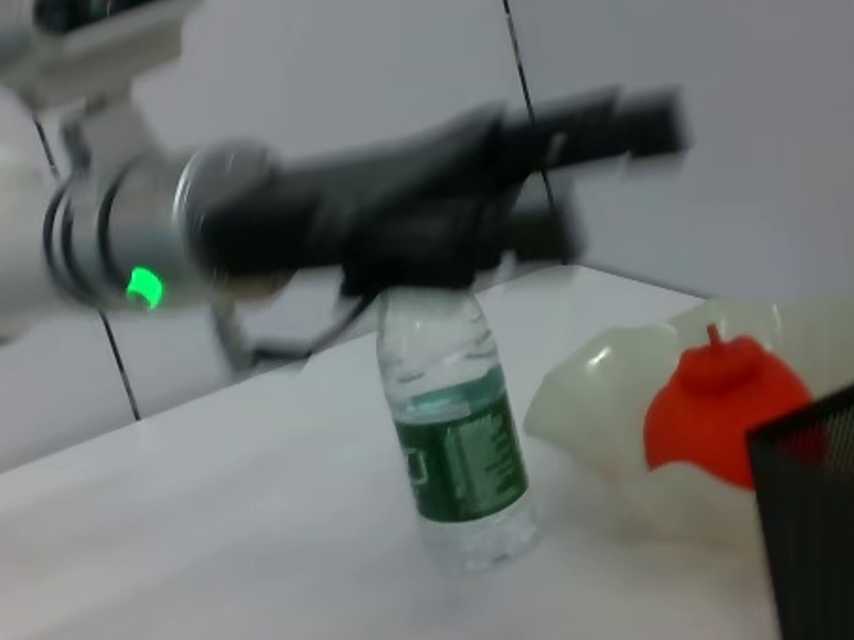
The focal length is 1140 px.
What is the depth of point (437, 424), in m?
0.548
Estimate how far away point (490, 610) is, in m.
0.535
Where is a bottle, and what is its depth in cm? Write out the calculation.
Location: (458, 432)
Edge pixels: (399, 441), (511, 410)
Span in pixels = sqrt((511 - 399)**2 + (441 - 410)**2) = 116 px
Actual span ~ 5.8 cm
Depth = focal length * actual span / span in pixels = 1140 * 5.8 / 116 = 57.0 cm
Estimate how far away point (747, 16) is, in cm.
71.4
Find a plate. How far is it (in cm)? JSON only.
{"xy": [617, 384], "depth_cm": 64.9}
